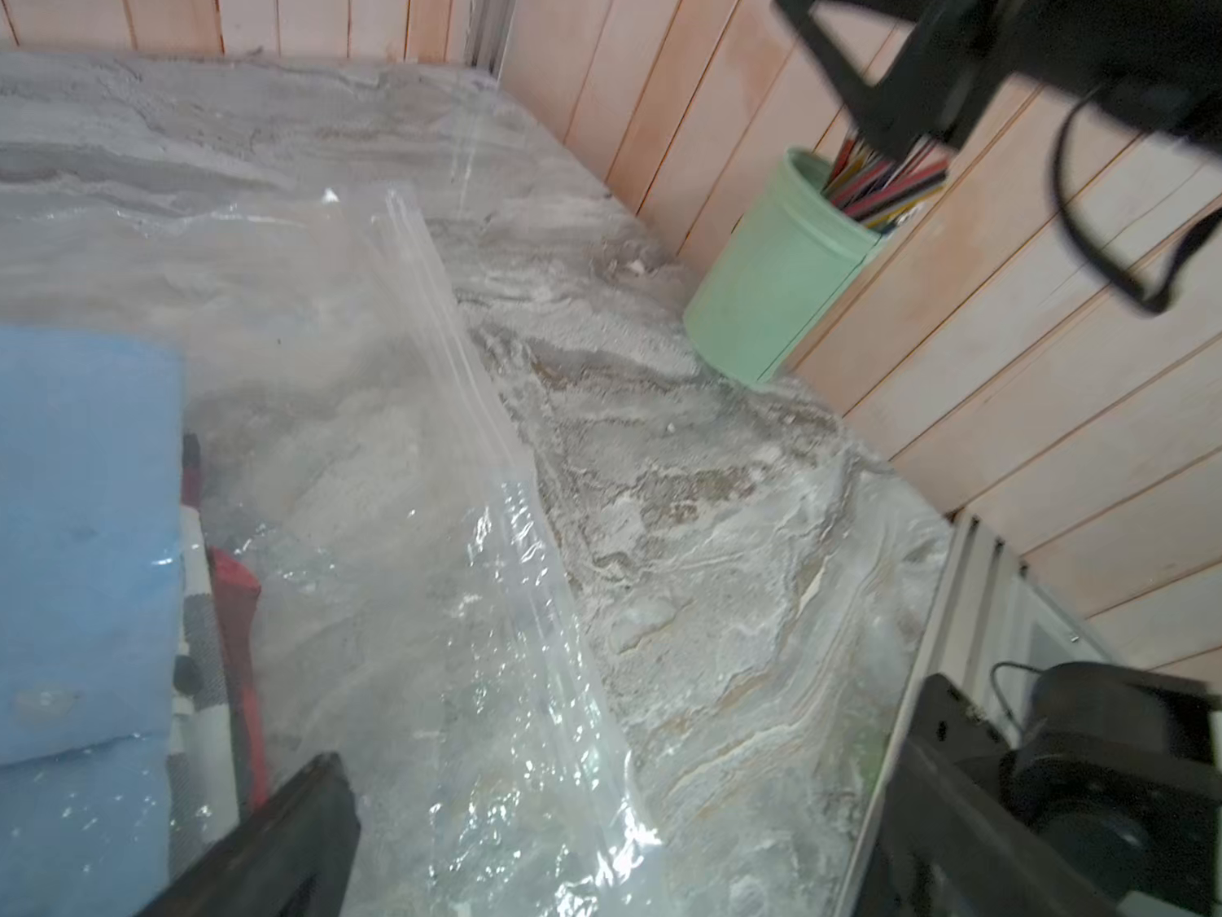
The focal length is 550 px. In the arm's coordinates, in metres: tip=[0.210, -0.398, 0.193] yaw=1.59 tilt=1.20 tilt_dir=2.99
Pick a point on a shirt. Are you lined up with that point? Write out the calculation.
Shirt: at (4, 510)
Going straight down, the gripper lands at: (449, 870)
Gap right in the picture ≈ -0.160 m
Gap up in the picture ≈ 0.073 m
Picture right, in the arm's axes = (cos(yaw), sin(yaw)) = (cos(1.59), sin(1.59)) = (-0.019, 1.000)
Picture up, in the arm's axes = (-sin(yaw), cos(yaw)) = (-1.000, -0.019)
Move = gap right × picture right + gap up × picture up = -0.160 × (-0.019, 1.000) + 0.073 × (-1.000, -0.019) = (-0.070, -0.161) m
New position = tip + move = (0.210, -0.398) + (-0.070, -0.161) = (0.140, -0.559) m
Length of the move = √((-0.070)² + (-0.161)²) = 0.176 m
Lined up (within 0.02 m)? 0.176 ≥ 0.02, so no
